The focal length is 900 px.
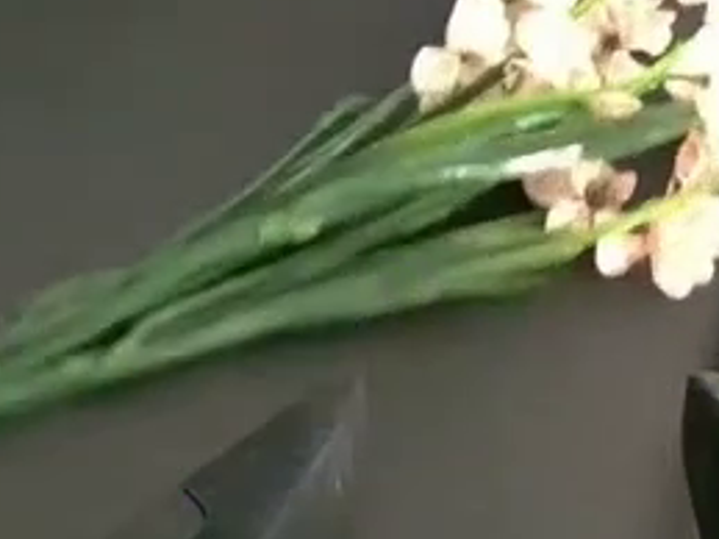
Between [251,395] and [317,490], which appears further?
[251,395]

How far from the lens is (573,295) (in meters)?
0.203

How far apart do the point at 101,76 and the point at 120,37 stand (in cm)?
1.3

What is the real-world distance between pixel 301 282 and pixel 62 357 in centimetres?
4.7

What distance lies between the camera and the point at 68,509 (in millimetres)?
168

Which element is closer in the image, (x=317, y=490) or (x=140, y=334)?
(x=317, y=490)

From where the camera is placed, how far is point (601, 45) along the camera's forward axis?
0.230 meters

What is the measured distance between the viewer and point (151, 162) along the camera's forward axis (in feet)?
0.678

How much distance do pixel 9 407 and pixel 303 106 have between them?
94 millimetres

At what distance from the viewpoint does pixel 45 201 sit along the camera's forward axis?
0.199 meters

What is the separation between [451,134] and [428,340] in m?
0.044

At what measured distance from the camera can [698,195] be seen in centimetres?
19.8

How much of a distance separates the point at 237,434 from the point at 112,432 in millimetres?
23

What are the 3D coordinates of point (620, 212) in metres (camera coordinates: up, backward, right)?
(0.013, -0.203, 0.061)

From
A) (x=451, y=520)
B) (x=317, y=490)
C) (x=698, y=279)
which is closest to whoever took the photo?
(x=317, y=490)

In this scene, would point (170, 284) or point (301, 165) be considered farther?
point (301, 165)

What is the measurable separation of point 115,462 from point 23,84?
0.092 metres

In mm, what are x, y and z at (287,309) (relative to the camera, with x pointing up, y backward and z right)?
(-8, -181, -14)

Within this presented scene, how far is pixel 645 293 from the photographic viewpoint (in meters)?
0.207

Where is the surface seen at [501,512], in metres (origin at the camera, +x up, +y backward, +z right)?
(-0.048, -0.178, 0.028)

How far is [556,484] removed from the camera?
0.596 ft

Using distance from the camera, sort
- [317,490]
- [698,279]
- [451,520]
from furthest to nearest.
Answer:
[698,279], [451,520], [317,490]

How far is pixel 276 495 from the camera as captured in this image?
0.074 metres
